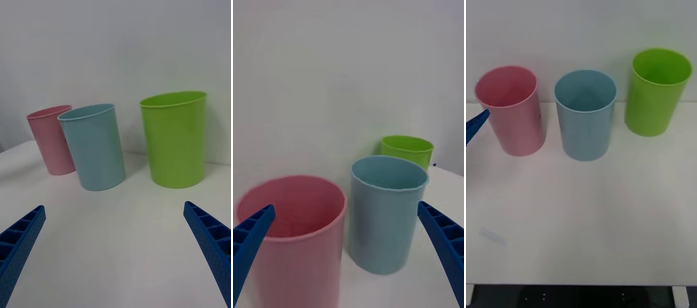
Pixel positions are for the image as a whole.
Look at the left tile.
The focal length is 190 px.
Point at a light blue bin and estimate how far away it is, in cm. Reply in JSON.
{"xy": [94, 146], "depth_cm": 48.8}
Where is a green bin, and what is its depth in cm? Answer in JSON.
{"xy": [175, 140], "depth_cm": 41.6}
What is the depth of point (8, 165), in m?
0.87
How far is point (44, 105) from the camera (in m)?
0.90
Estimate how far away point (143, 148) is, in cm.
69.4
